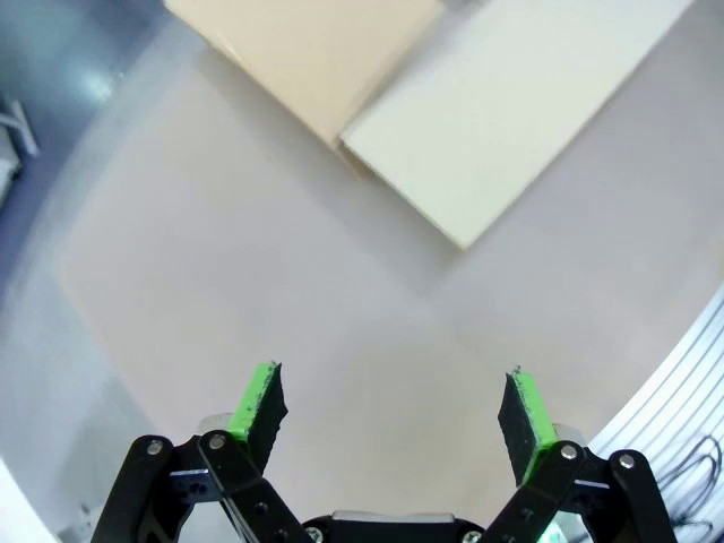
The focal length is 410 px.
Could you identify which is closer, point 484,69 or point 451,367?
point 484,69

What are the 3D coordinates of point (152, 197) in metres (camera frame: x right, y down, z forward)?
(-0.240, -0.092, 0.423)

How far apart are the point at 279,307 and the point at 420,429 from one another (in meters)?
0.18

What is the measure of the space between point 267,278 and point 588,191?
32.5 centimetres

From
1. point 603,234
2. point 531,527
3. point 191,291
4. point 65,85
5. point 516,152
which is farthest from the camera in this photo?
point 65,85

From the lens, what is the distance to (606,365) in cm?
34.6

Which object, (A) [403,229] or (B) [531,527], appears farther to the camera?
(A) [403,229]

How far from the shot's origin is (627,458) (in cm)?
8.6

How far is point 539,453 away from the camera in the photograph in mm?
96

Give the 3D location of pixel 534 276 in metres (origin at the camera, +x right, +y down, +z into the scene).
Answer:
(0.159, -0.001, 0.358)

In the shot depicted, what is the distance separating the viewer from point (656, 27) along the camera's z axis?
192mm

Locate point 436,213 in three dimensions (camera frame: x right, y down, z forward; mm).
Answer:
(42, -37, 231)

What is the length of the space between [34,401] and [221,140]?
5.802ft

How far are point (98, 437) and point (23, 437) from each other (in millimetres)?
663

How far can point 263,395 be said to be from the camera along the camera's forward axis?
0.12 meters

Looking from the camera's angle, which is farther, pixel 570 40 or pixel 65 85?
pixel 65 85

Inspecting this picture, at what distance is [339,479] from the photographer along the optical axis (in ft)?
1.29

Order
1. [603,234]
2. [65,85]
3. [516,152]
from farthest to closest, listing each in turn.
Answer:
[65,85] > [603,234] > [516,152]

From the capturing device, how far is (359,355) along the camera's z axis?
0.39 meters

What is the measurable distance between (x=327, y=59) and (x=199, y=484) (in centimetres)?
26.8

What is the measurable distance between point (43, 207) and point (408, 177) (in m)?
1.89

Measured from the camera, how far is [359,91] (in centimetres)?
26.0

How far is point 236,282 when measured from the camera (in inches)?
16.04
